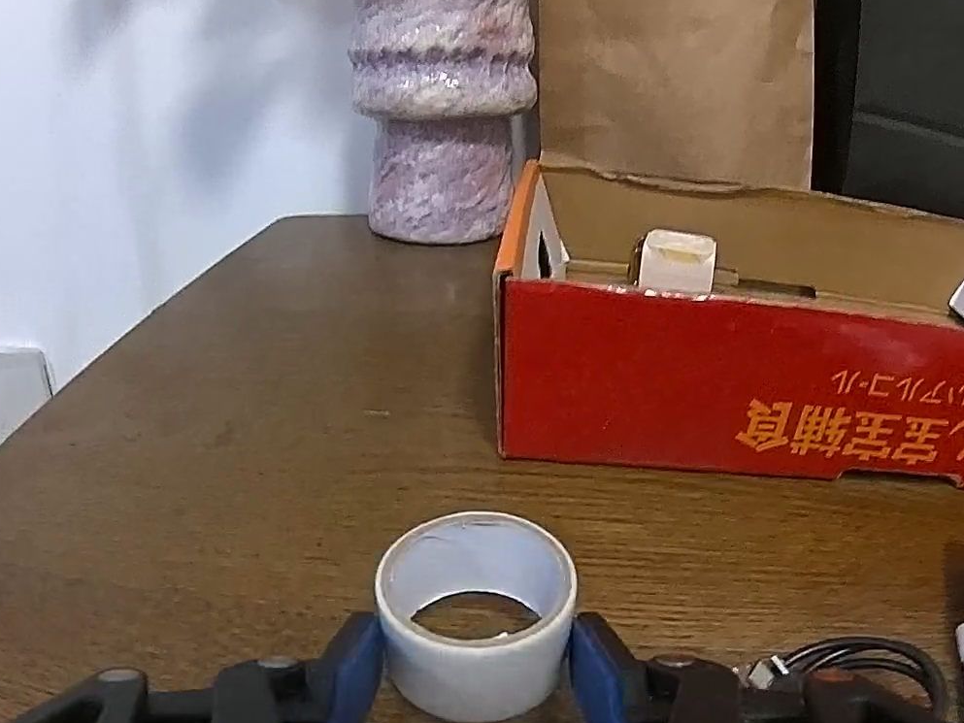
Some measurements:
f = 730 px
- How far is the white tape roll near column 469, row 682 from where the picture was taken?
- about 13.6 centimeters
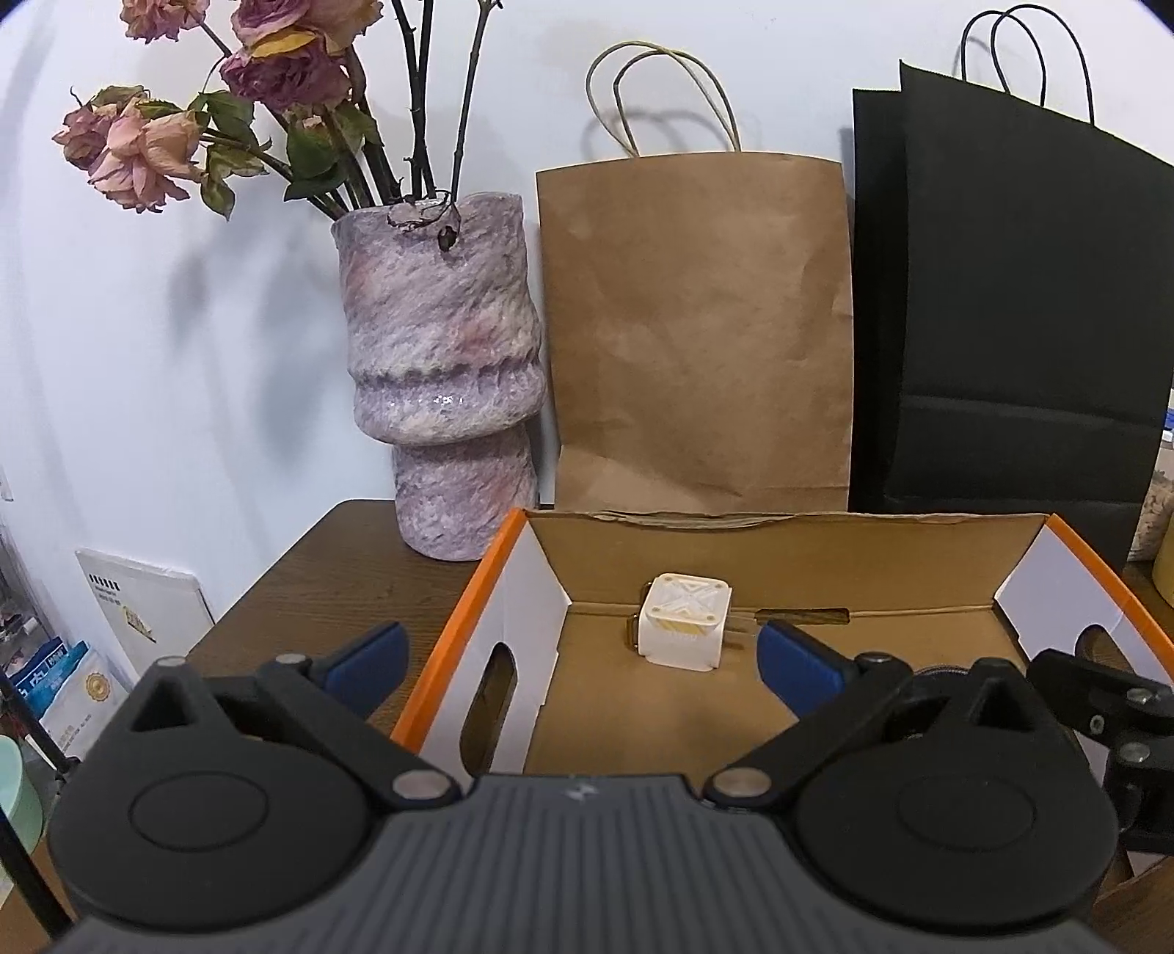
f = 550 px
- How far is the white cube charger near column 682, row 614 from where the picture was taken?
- about 26.1 centimeters
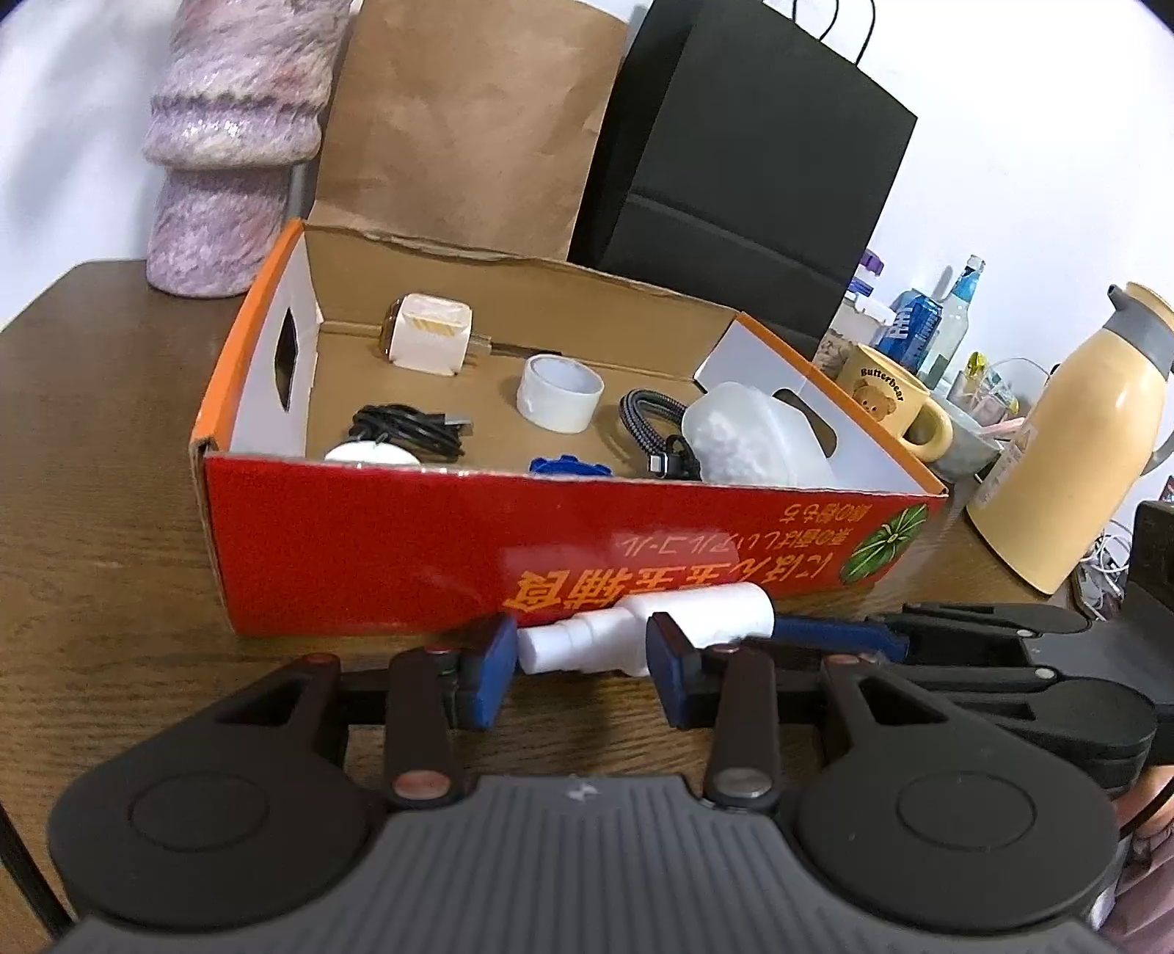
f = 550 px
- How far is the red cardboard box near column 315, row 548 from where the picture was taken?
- about 12.5 centimeters
